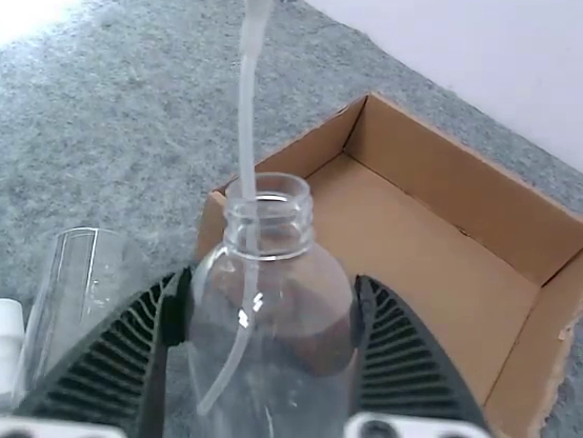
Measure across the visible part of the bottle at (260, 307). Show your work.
Real size ~ 4.2 cm
Endpoints: (188, 307), (355, 307)
Apparent size = 355 - 188 = 167 px
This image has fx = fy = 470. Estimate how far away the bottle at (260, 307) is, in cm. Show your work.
Depth = focal length * real size / apparent size = 470 * 4.2 / 167 = 11.8 cm
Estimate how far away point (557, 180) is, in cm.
37.4
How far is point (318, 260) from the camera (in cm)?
12.2
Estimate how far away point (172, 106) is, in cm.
34.1
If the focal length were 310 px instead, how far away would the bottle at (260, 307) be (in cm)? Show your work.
Depth = focal length * real size / apparent size = 310 * 4.2 / 167 = 7.8 cm
